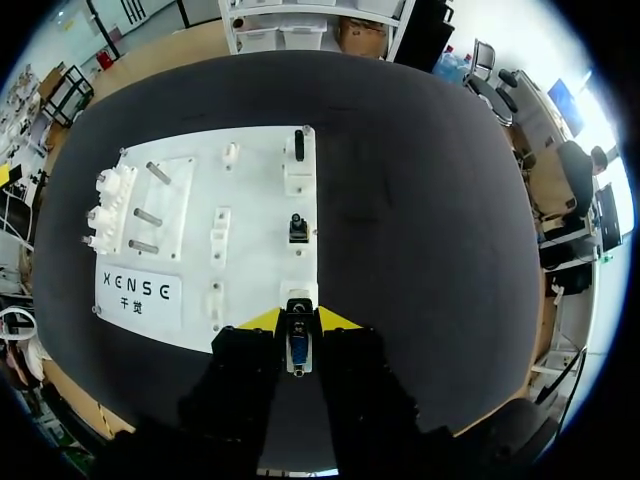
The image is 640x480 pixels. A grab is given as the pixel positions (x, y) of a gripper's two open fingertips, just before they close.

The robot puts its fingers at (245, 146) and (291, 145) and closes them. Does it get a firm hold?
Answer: No

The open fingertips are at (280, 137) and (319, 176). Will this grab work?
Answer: Yes

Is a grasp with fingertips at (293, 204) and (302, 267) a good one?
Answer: Yes

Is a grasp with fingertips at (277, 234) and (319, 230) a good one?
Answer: Yes

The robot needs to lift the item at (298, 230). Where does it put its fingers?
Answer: [[278, 234], [319, 234]]

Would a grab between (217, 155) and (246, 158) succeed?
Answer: Yes

